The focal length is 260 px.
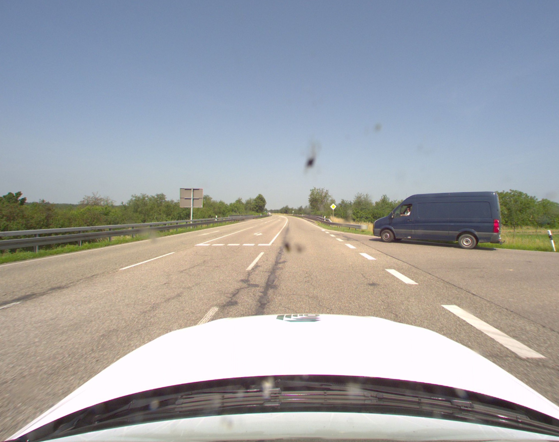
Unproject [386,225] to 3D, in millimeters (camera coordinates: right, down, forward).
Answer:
(5930, 244, 14355)

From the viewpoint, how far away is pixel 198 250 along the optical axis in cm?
1049

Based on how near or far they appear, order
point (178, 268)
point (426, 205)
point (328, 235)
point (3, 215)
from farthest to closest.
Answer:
point (3, 215) > point (328, 235) > point (426, 205) > point (178, 268)

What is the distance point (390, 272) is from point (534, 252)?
7.93 m

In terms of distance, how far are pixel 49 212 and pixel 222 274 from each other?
3608 cm

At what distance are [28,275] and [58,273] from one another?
0.62 metres

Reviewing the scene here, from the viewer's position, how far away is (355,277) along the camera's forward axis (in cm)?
597

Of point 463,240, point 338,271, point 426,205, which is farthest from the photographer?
point 426,205

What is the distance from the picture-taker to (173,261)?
820 centimetres

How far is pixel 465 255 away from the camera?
8.90 m

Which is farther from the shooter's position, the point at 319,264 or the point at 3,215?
the point at 3,215

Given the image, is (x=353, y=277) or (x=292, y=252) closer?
(x=353, y=277)

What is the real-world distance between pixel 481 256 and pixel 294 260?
6.46 m

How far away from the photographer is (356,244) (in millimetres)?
11884

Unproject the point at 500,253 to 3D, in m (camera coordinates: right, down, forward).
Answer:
(8.30, 1.19, 9.50)

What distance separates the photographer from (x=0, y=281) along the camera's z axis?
6.14m

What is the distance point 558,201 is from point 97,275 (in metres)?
87.7

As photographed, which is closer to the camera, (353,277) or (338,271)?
(353,277)

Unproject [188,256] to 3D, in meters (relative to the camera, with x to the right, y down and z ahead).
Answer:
(-3.01, 1.16, 9.04)

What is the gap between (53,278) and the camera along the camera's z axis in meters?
6.37

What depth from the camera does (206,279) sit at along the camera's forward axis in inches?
235

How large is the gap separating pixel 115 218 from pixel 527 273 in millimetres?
79755

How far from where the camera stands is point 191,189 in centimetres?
2864
